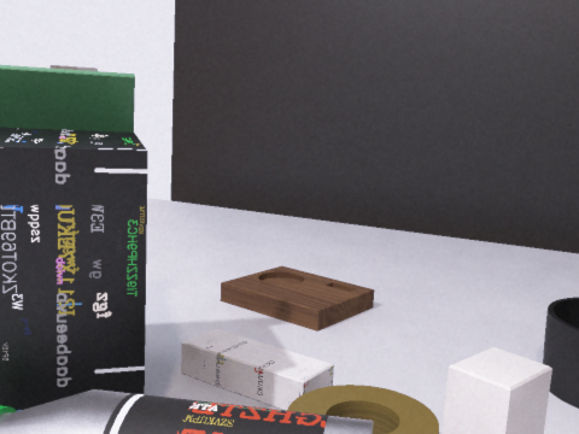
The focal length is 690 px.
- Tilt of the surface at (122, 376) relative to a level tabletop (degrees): 90
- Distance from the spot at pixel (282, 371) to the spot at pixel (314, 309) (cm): 11
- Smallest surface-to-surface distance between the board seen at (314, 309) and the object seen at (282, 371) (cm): 8
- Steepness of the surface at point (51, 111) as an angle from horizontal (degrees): 78
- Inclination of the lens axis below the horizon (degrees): 11
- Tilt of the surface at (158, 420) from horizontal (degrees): 19
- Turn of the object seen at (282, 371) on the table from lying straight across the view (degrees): 35
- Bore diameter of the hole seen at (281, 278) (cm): 3
